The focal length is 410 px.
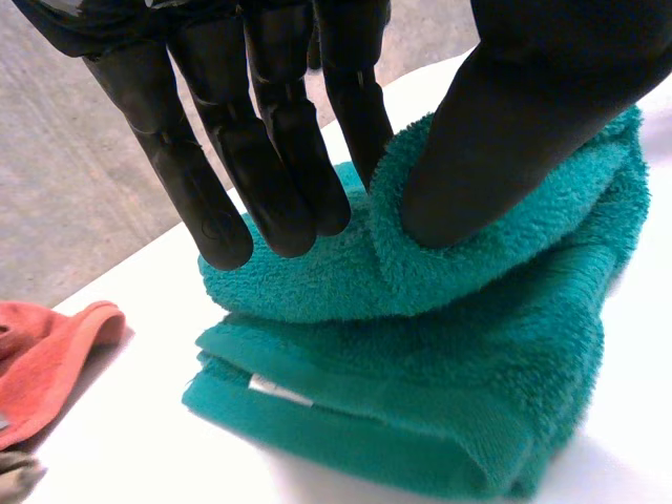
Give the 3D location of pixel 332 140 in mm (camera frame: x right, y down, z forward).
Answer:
(-8, -185, 662)

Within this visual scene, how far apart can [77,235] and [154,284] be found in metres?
0.24

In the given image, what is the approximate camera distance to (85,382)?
310mm

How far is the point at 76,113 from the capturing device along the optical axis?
57.6 centimetres

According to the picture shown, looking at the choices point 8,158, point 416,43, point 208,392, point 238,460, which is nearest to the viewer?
point 238,460

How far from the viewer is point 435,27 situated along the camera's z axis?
0.95 metres

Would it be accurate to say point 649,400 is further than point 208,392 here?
No

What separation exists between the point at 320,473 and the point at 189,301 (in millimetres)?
232

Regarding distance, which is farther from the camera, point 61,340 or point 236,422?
point 61,340

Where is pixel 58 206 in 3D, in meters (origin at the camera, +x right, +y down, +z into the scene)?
(-0.395, -0.070, 0.578)

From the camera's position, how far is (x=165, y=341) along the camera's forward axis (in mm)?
313

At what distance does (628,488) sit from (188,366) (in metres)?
0.23

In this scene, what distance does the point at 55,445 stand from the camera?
256 mm

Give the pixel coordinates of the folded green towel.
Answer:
(420, 358)

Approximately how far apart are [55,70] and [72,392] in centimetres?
47.3

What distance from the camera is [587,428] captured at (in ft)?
0.43

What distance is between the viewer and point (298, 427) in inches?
6.99

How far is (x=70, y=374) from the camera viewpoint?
28.9cm
